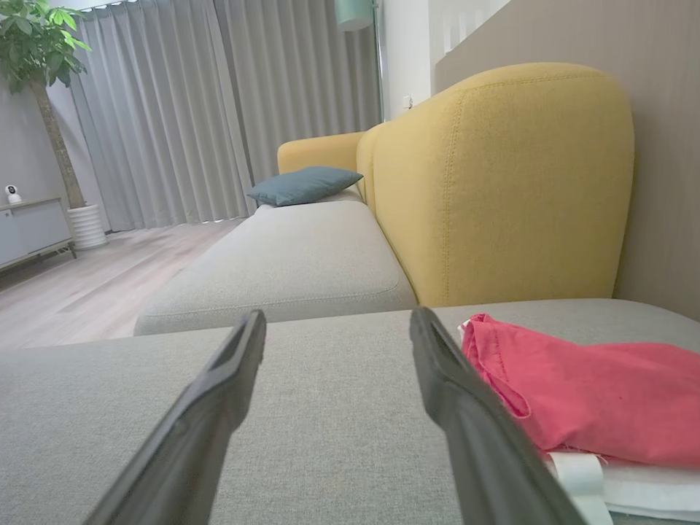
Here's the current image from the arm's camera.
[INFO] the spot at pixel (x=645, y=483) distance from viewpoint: 7.9 in
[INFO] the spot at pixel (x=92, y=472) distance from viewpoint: 9.6 in
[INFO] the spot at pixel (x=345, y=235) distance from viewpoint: 38.9 in
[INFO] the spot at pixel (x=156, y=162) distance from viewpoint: 145.1 in
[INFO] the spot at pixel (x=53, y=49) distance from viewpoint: 106.1 in
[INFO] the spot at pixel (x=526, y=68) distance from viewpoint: 21.6 in
